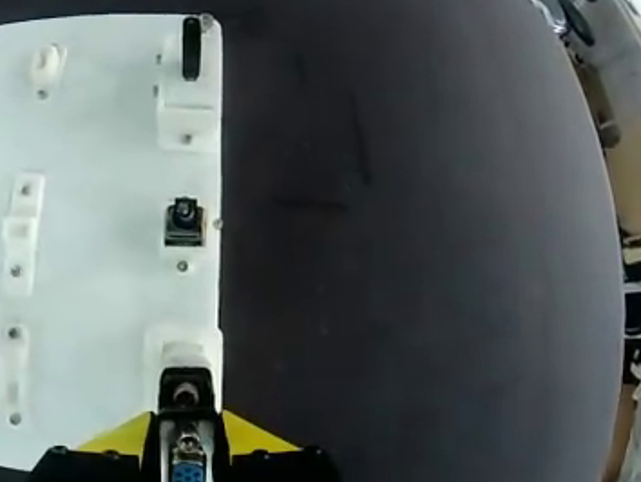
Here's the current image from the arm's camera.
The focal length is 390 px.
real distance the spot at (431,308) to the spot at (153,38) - 220 millimetres
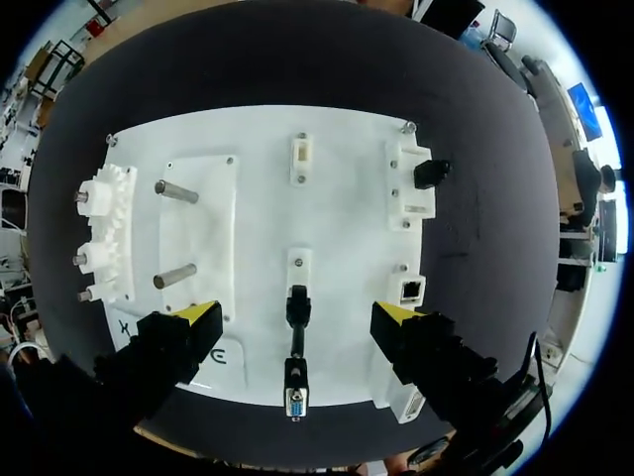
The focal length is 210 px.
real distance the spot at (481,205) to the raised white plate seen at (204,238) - 251 millimetres
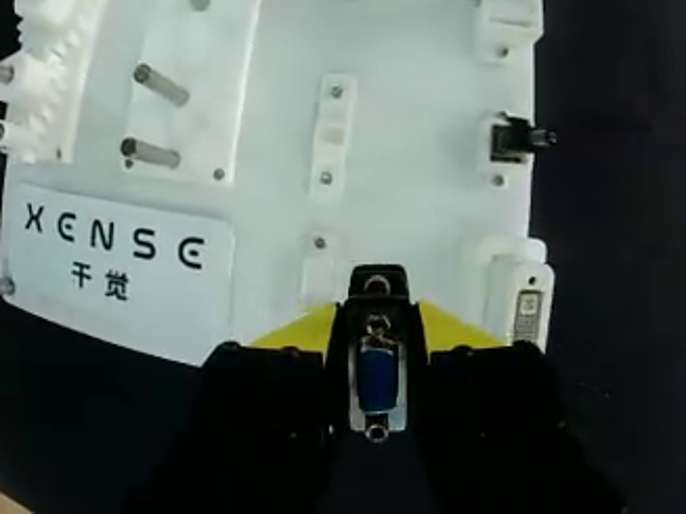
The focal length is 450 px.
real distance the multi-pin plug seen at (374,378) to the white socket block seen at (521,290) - 68 millimetres
